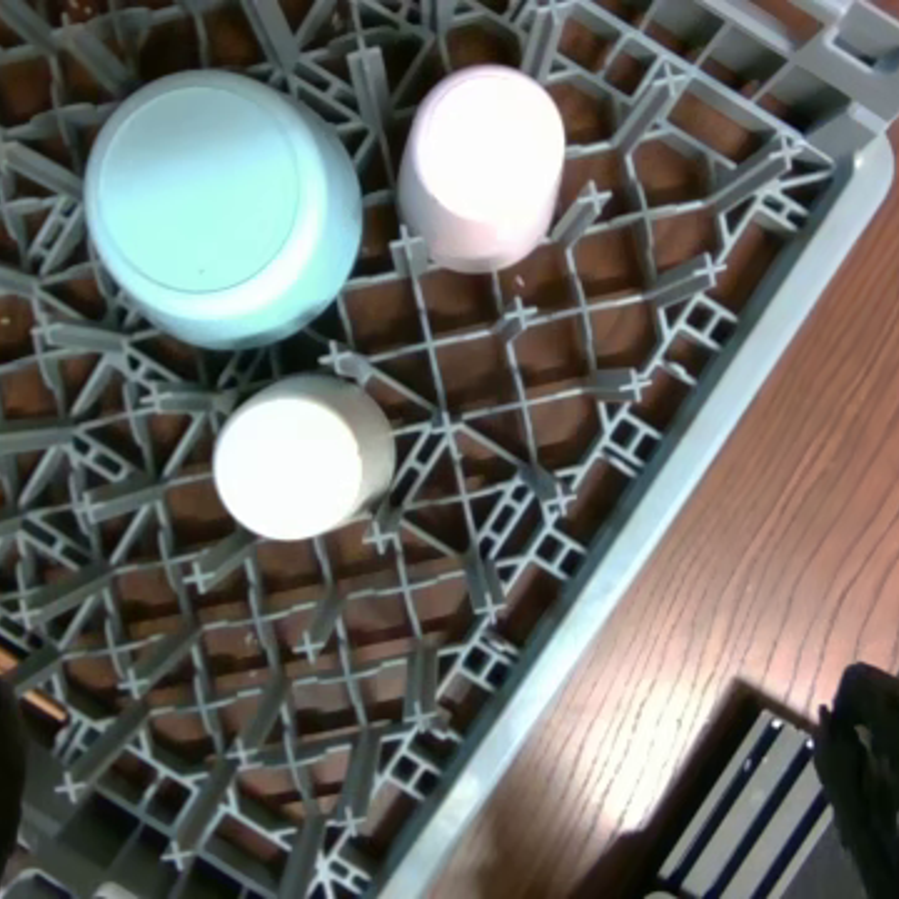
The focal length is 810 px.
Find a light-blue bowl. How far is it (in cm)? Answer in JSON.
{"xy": [221, 176], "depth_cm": 31.8}
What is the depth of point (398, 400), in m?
0.41
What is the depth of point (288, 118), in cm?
31.7
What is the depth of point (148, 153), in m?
0.32
